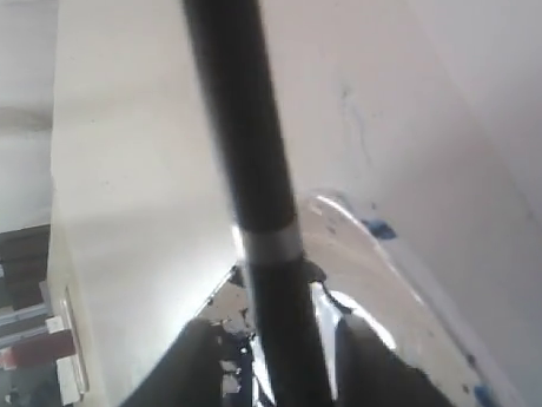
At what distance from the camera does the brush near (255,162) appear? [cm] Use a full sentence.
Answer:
The brush near (255,162) lies at roughly 8.2 cm from the camera.
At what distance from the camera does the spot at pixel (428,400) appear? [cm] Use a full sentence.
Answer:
The spot at pixel (428,400) lies at roughly 8.3 cm from the camera.
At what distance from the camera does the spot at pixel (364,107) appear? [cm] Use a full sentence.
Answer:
The spot at pixel (364,107) lies at roughly 16.5 cm from the camera.
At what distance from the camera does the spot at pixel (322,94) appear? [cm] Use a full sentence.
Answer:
The spot at pixel (322,94) lies at roughly 18.4 cm from the camera.
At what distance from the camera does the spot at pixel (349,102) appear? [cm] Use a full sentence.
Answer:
The spot at pixel (349,102) lies at roughly 17.1 cm from the camera.
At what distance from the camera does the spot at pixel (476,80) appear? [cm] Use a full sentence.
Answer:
The spot at pixel (476,80) lies at roughly 12.6 cm from the camera.
